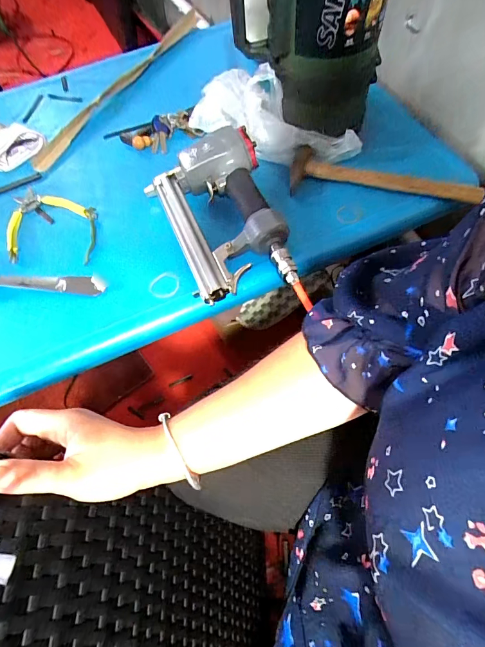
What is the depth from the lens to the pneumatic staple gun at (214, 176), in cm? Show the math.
Opposite edges: (226, 127), (296, 292)
Actual size across the view ≈ 24.3 cm
Apparent size = √((296 - 226)² + (292 - 127)²) = 179 px
Focal length ≈ 360 px
Distance = focal length · actual size / apparent size = 360 · 24.3 / 179 = 48.9 cm
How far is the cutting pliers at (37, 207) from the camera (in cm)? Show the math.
Opposite edges: (6, 227), (96, 227)
Actual size across the view ≈ 12.9 cm
Apparent size = 96 - 6 = 90 px
Distance = focal length · actual size / apparent size = 360 · 12.9 / 90 = 51.6 cm
